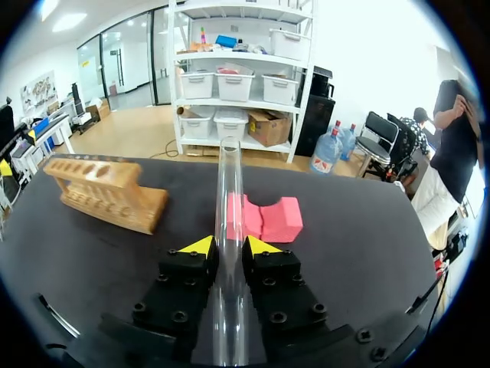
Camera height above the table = 17.9 centimetres
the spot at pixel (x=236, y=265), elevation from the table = 7.2 centimetres
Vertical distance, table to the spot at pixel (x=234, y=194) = 8.4 centimetres
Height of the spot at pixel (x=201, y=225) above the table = 0.0 centimetres
